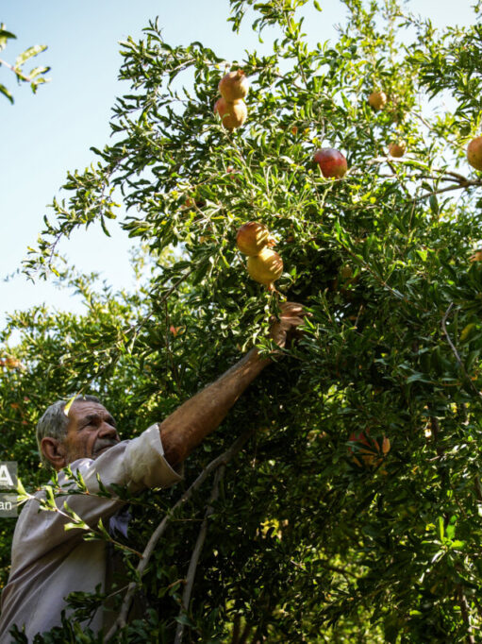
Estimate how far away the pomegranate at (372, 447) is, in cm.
188.6
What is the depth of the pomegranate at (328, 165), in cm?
223.6
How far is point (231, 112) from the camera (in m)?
2.219
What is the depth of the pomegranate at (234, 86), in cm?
222.3
